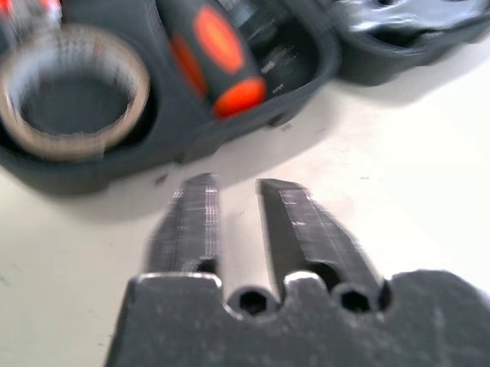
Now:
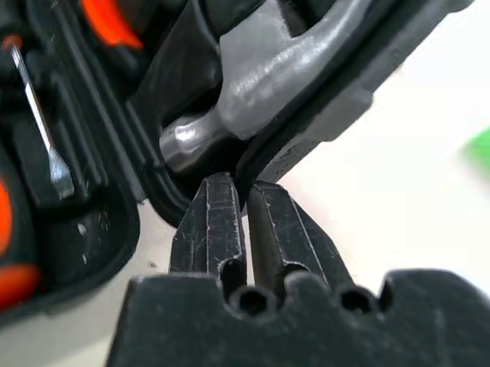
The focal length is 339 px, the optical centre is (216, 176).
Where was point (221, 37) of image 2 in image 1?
out of view
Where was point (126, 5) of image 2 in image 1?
out of view
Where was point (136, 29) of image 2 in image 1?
out of view
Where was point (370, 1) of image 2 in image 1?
out of view
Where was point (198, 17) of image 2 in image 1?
out of view
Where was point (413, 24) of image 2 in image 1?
out of view
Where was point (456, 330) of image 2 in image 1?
on the gripper
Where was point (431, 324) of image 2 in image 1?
on the gripper
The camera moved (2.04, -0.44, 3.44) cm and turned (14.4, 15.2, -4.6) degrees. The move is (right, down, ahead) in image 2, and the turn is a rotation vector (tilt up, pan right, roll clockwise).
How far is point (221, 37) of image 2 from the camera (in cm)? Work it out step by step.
Same point in image 1: out of view, so can't triangulate
Depth by eye ≈ 10.6 cm
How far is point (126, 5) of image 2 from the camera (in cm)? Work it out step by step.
Same point in image 1: out of view, so can't triangulate
Depth by eye ≈ 15.0 cm
